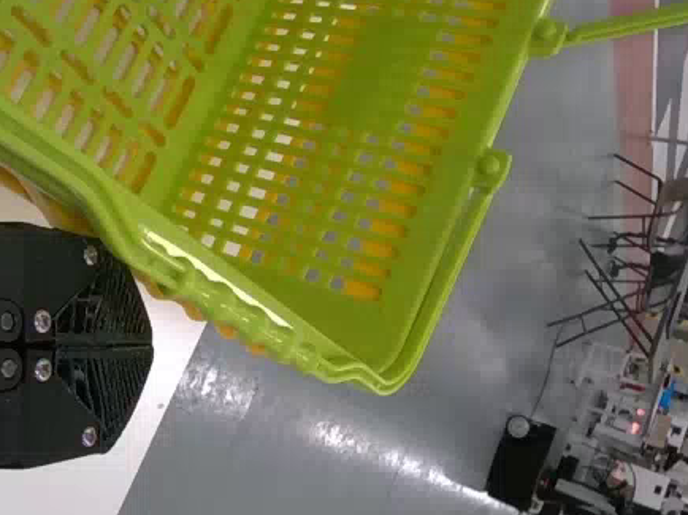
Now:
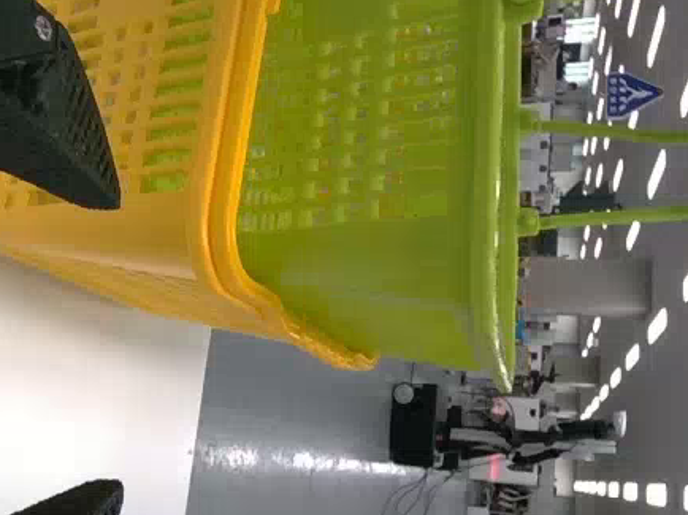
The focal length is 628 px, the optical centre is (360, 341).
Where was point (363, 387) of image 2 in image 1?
[475, 408]
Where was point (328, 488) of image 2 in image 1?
[408, 498]
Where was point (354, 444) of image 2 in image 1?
[449, 462]
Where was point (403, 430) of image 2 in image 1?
[506, 463]
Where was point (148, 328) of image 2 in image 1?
hidden
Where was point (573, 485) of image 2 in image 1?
out of view
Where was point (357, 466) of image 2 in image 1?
[447, 485]
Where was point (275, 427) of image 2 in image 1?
[368, 419]
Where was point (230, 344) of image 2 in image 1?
hidden
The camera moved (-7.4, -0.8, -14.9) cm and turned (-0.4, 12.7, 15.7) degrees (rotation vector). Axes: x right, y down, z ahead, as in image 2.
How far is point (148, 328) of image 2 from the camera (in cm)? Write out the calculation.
In image 1: hidden, so can't triangulate
Depth by eye ~ 50.3 cm
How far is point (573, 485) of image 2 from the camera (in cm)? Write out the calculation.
In image 1: out of view, so can't triangulate
Depth by eye ~ 971.9 cm
